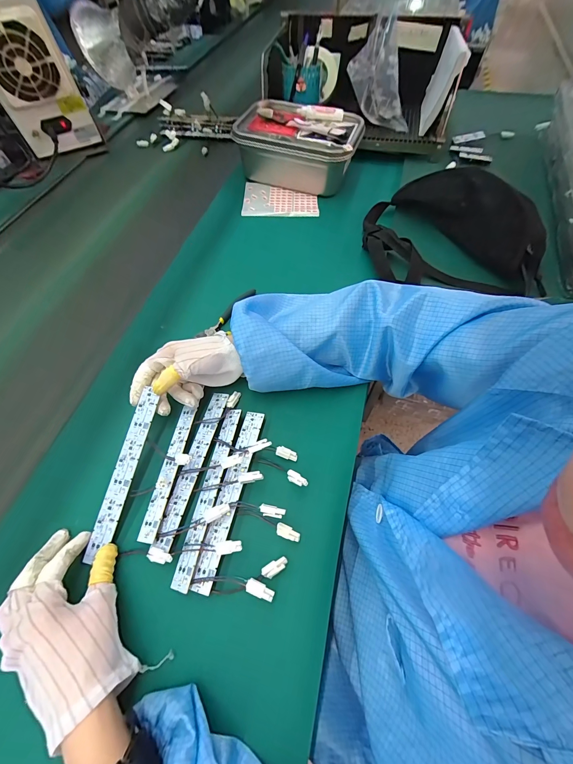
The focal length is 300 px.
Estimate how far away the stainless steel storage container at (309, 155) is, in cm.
61.2
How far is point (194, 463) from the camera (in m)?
0.347
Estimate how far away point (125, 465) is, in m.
0.336
